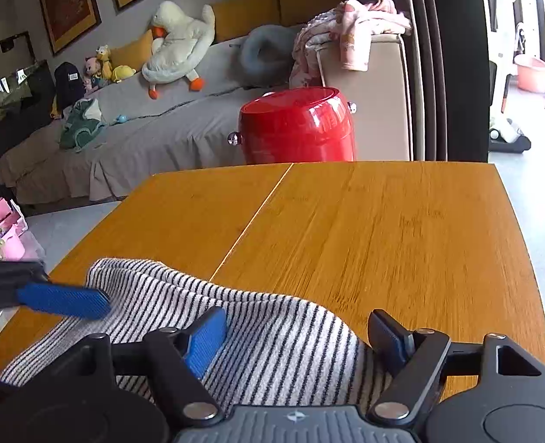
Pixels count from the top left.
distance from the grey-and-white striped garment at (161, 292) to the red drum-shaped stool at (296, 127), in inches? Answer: about 21 in
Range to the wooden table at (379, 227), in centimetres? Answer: about 29 cm
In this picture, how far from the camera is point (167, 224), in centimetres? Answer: about 39 cm
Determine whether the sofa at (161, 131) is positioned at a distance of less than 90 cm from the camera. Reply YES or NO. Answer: NO
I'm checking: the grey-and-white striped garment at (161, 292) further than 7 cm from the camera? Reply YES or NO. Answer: YES
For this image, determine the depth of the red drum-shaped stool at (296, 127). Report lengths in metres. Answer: about 0.63 m
